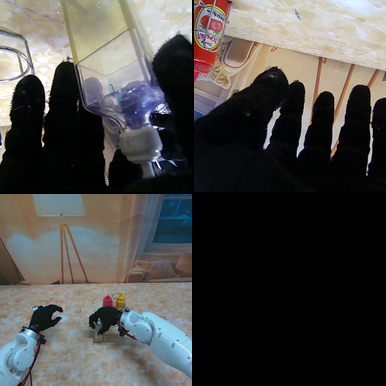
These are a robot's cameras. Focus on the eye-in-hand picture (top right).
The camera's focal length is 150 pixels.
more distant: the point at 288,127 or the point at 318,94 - The point at 318,94.
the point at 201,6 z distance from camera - 26 cm.
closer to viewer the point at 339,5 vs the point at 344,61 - The point at 339,5.
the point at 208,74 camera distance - 63 cm.
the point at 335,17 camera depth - 21 cm.
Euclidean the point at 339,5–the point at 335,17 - 3 cm.
